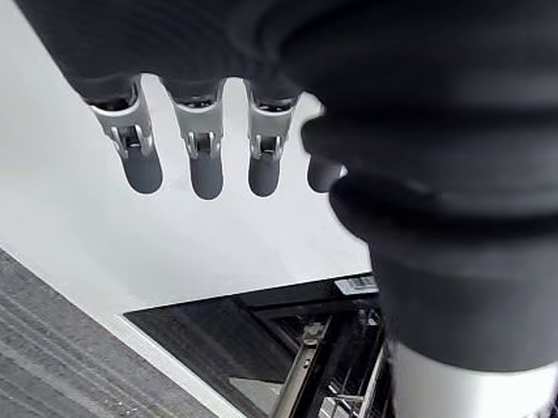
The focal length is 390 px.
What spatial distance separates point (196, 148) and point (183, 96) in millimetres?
38

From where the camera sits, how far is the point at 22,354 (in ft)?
1.775

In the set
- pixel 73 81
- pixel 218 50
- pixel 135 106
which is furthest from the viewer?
pixel 135 106

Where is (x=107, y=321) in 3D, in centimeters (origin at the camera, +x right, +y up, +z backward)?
(-26.3, -17.4, -61.1)

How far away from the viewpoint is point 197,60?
71 millimetres

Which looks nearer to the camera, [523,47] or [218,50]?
[523,47]

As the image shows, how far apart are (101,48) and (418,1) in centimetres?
5.6

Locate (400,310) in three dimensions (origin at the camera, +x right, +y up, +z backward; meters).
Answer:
(0.019, -0.016, -0.062)

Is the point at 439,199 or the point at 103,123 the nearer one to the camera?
the point at 439,199

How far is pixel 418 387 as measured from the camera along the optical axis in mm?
64

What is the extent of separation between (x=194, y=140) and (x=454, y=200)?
0.132 m

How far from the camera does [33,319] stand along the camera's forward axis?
0.557m

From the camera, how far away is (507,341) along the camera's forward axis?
0.177 feet

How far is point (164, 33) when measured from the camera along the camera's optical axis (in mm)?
66

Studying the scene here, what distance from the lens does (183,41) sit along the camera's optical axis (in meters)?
0.066

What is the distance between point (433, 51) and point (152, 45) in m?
0.047

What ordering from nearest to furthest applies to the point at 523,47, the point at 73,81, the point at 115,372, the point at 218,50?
the point at 523,47 < the point at 218,50 < the point at 73,81 < the point at 115,372

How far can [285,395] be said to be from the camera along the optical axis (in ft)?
0.969

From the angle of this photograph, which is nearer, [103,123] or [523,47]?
[523,47]

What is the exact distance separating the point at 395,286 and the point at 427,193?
1.6 cm

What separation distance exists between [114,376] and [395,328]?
2.174ft

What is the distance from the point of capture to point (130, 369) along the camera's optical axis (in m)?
0.635

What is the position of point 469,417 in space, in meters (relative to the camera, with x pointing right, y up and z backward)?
(0.030, -0.032, -0.060)
